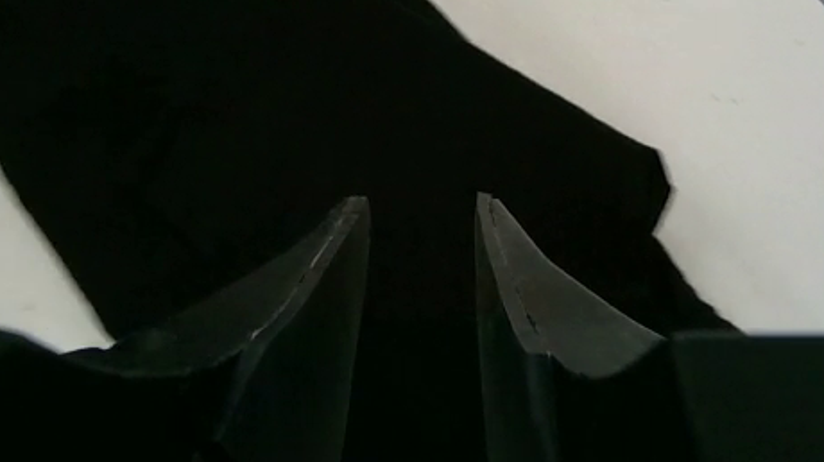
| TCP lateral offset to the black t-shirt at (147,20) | Left by 12.3 cm |
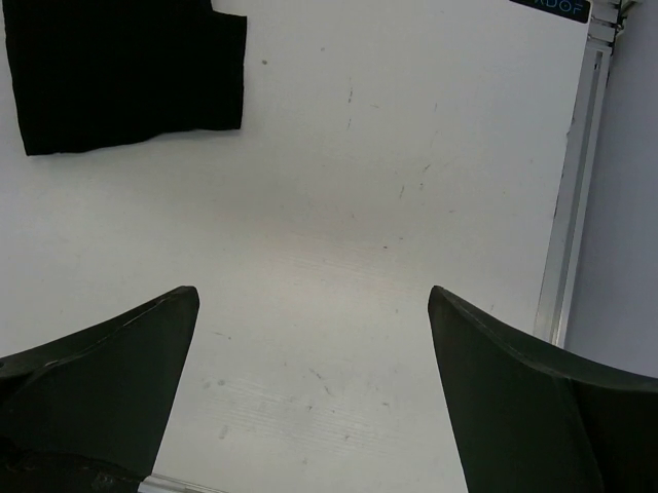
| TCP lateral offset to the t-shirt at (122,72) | Left by 23.0 cm |
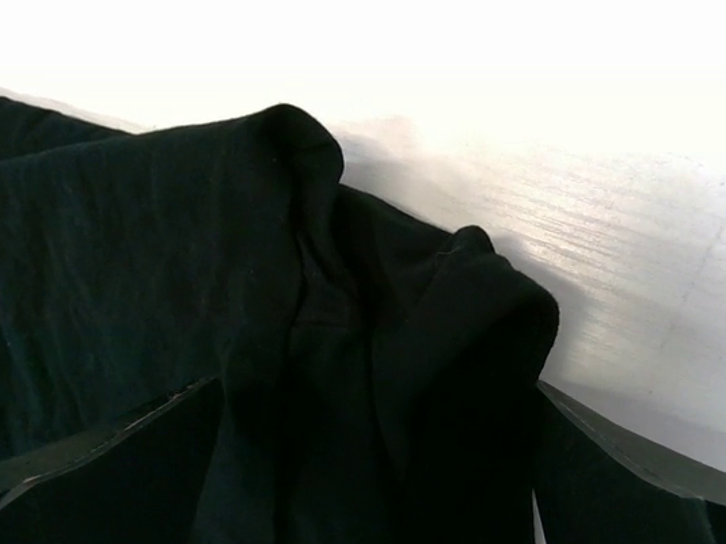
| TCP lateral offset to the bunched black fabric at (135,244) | Left by 7.1 cm |
